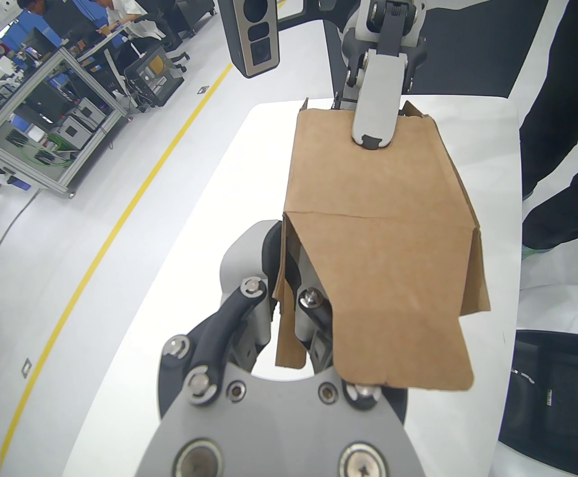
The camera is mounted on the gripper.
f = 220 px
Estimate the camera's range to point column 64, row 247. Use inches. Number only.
73.1
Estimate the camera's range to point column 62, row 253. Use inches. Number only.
72.2
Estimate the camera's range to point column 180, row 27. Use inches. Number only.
118.7
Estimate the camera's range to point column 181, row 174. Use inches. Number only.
67.2
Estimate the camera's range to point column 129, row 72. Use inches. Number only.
81.8
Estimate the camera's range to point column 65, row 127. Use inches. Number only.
78.7
